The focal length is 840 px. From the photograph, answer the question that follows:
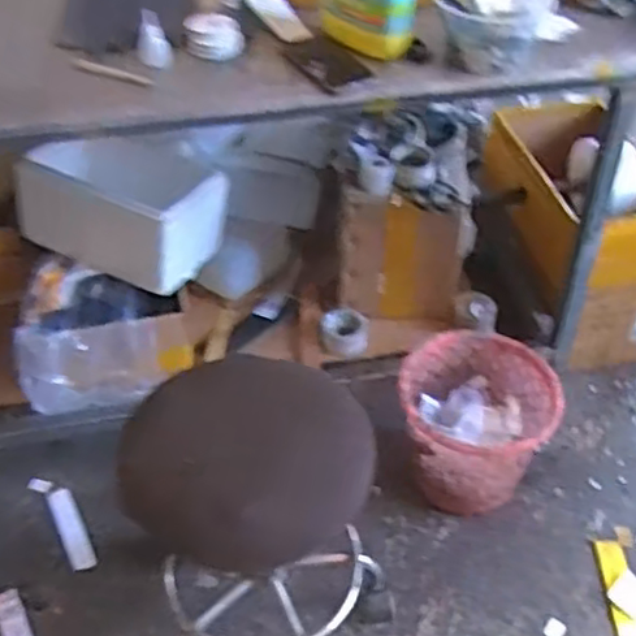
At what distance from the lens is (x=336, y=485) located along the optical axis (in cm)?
108.0

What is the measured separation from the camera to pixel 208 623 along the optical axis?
131.8cm

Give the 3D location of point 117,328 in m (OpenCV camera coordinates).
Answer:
(-0.365, 0.019, 1.538)

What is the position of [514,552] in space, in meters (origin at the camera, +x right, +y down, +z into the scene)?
(0.359, 0.428, 1.513)

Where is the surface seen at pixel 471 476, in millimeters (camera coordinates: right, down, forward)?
(266, 275, 1438)

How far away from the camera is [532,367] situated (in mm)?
1536

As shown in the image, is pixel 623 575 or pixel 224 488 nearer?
pixel 224 488

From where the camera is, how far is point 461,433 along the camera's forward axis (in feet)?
4.844

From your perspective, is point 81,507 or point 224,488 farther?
point 81,507

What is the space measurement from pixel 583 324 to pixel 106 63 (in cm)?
104.1

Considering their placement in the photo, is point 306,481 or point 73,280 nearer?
point 306,481

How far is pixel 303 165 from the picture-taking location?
5.634ft

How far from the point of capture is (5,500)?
1566 mm

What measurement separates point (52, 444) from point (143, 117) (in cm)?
71.2

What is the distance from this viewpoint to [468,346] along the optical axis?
5.163ft

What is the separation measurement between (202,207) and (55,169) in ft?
0.883

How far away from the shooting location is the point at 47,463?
1.581m

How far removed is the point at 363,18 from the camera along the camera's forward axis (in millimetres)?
1190

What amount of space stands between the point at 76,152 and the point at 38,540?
724 millimetres

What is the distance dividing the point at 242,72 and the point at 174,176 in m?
0.523

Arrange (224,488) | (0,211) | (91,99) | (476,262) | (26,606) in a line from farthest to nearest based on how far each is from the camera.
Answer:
(476,262), (0,211), (26,606), (91,99), (224,488)

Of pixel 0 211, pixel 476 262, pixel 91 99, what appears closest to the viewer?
pixel 91 99

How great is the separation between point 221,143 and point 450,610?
3.306 feet
